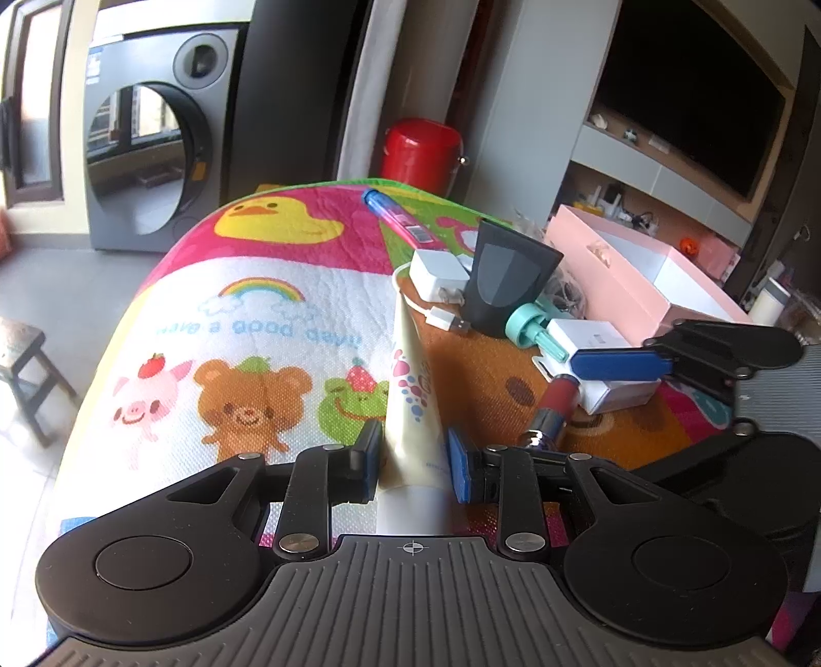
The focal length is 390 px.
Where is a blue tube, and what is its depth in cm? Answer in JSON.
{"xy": [394, 213], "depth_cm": 36.7}
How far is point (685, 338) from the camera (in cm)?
17.4
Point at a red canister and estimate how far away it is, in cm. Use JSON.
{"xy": [420, 149], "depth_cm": 107.8}
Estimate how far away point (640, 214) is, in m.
2.112
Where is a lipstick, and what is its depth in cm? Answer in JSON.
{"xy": [556, 400], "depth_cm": 19.5}
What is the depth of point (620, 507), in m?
0.063
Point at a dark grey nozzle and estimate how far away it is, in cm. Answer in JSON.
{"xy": [505, 277], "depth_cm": 24.9}
